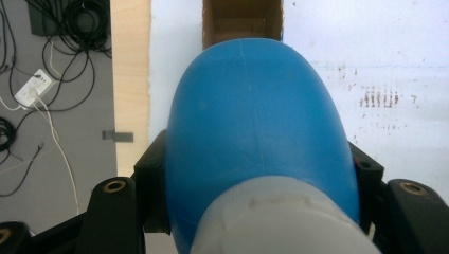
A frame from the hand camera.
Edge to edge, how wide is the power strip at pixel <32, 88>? 10 centimeters
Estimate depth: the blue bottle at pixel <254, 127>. 7 centimeters
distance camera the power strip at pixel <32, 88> 122 centimeters
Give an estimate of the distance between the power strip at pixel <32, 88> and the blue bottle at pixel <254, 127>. 157 centimeters
